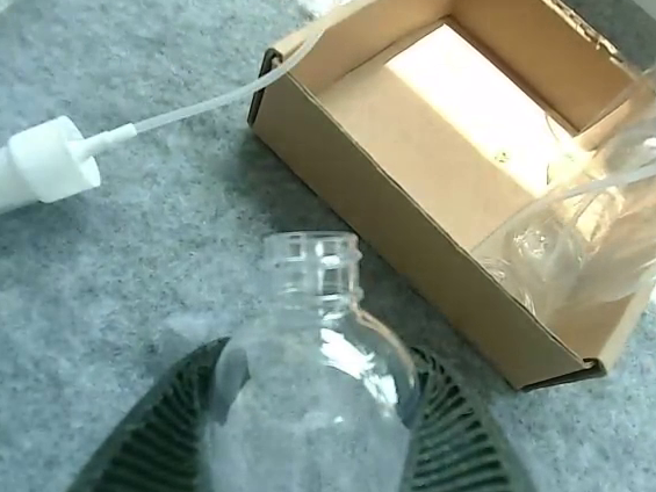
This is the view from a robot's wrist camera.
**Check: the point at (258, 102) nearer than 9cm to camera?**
no

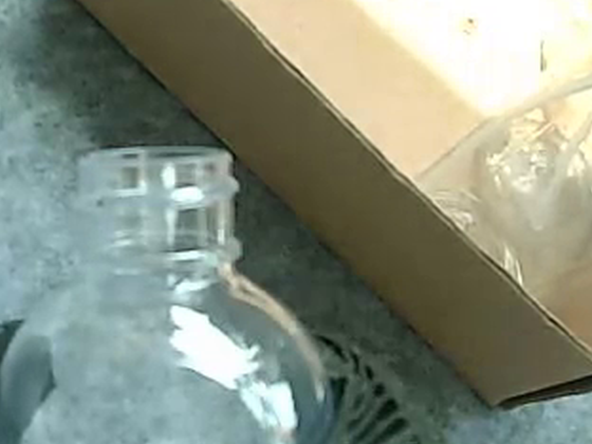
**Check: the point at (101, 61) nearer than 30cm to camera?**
yes

